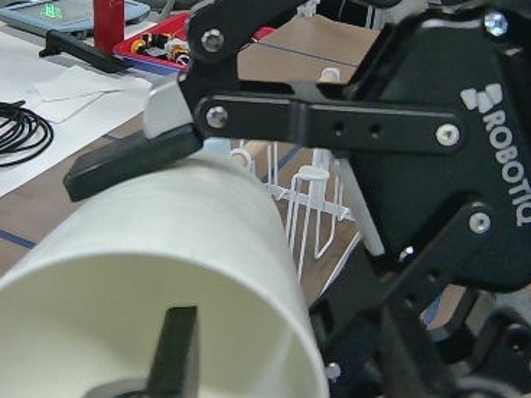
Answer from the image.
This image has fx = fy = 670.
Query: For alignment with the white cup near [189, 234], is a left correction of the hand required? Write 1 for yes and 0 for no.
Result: 1
